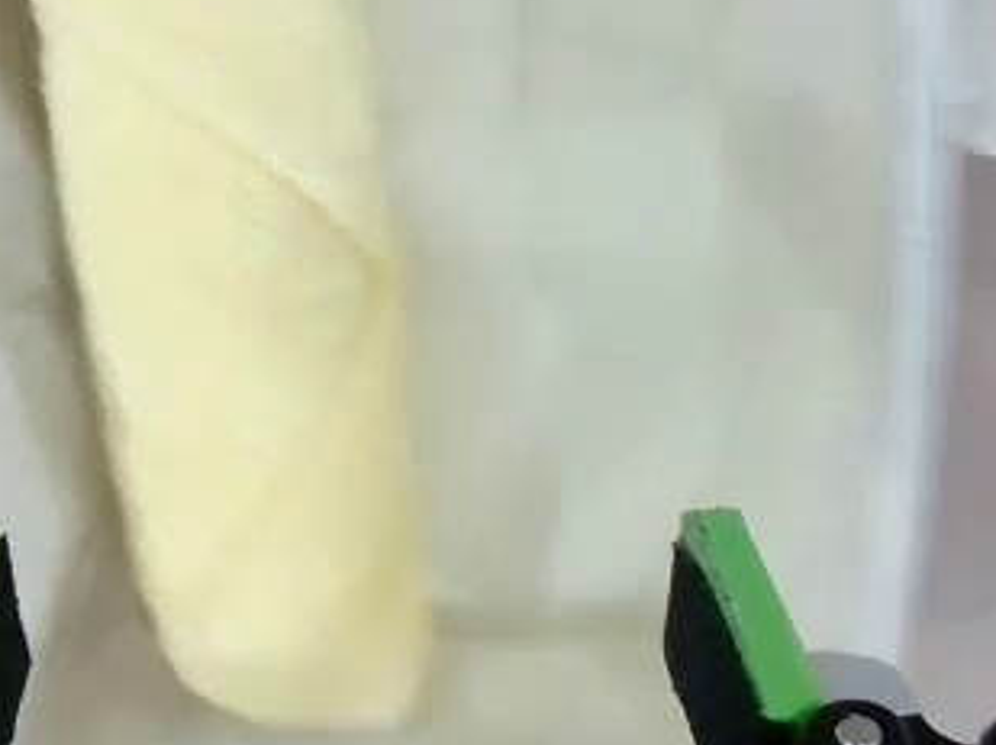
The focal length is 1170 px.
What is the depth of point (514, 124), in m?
0.289
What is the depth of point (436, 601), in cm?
34.1
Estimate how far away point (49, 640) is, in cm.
29.3
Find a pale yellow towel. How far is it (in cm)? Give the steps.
Pixel: (217, 272)
Edge pixels: (82, 323), (404, 275)
Apparent size = sqrt((404 - 82)^2 + (323 - 275)^2) = 326 px
Physical size ≈ 7.7 cm
Distance from the camera = focal length * physical size / apparent size = 1170 * 7.7 / 326 = 27.6 cm
